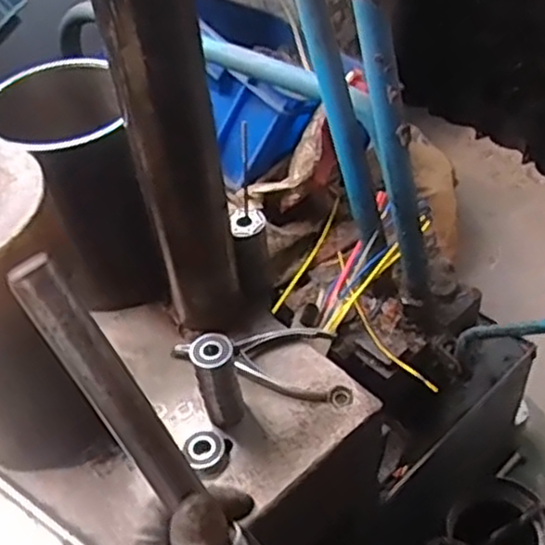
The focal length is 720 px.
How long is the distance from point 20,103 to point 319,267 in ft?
1.219

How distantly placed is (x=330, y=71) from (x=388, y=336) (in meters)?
0.276

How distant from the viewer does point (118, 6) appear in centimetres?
44.6

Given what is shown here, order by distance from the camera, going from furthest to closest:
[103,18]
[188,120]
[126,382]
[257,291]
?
[257,291]
[188,120]
[103,18]
[126,382]

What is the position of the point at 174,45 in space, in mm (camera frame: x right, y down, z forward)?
(-62, -144, 467)

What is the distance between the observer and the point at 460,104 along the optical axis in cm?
158.8

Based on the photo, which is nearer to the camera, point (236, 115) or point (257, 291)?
point (257, 291)

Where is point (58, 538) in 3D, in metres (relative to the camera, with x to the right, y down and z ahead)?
(-0.152, 0.190, 0.515)

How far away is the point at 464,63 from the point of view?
151.3 cm

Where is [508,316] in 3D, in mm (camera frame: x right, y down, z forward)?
(405, 75, 1216)

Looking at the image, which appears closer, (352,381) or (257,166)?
(352,381)

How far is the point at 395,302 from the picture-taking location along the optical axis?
2.502ft

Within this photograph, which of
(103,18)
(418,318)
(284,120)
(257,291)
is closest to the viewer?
(103,18)

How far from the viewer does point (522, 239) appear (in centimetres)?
135.0

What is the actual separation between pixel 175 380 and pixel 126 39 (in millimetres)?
283

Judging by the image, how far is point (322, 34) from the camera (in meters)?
0.605

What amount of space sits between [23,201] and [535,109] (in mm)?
1219

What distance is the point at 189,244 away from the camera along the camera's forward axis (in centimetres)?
59.8

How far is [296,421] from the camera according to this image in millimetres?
580

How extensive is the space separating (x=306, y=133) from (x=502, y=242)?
0.652 m

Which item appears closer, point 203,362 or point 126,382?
point 126,382

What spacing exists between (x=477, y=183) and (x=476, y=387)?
0.774 meters

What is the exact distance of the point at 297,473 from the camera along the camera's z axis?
54.5cm
